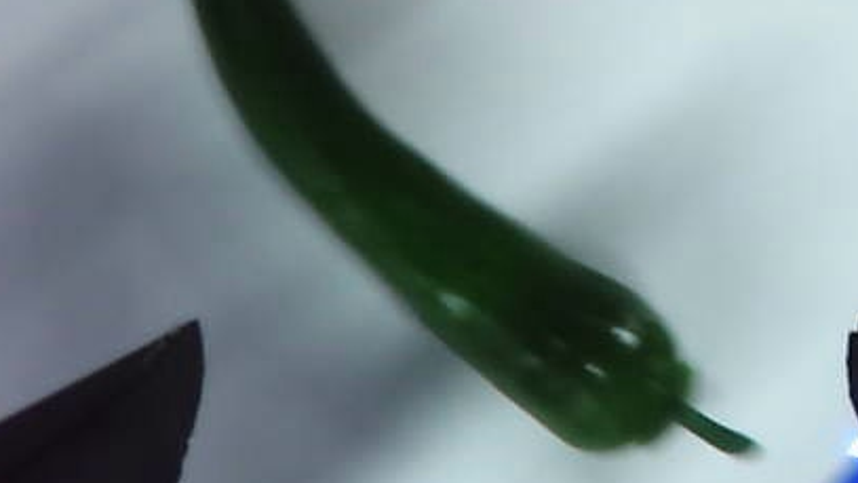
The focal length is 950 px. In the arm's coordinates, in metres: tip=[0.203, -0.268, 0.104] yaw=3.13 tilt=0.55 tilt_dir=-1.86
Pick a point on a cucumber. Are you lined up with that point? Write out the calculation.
Cucumber: at (412, 201)
Going straight down, the gripper lands at: (483, 344)
Offset right in the picture ≈ -0.014 m
Offset up in the picture ≈ 0.028 m
Picture right, in the arm's axes = (cos(yaw), sin(yaw)) = (cos(3.13), sin(3.13)) = (-1.000, 0.012)
Picture up, in the arm's axes = (-sin(yaw), cos(yaw)) = (-0.012, -1.000)
Move = offset right × picture right + offset up × picture up = -0.014 × (-1.000, 0.012) + 0.028 × (-0.012, -1.000) = (0.014, -0.028) m
Goal = tip + move = (0.203, -0.268) + (0.014, -0.028) = (0.217, -0.296) m
Length of the move = √(0.014² + (-0.028)²) = 0.031 m
Lined up (within 0.02 m)? 0.031 ≥ 0.02, so no
